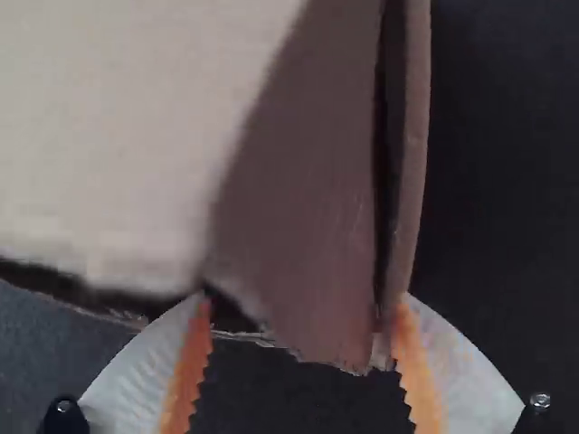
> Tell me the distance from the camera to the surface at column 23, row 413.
I'd say 0.272 metres.
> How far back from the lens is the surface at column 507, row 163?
I'd estimate 0.184 metres.
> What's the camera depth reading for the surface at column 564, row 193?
0.179 metres, roughly.
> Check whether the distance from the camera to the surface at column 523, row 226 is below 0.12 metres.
nope
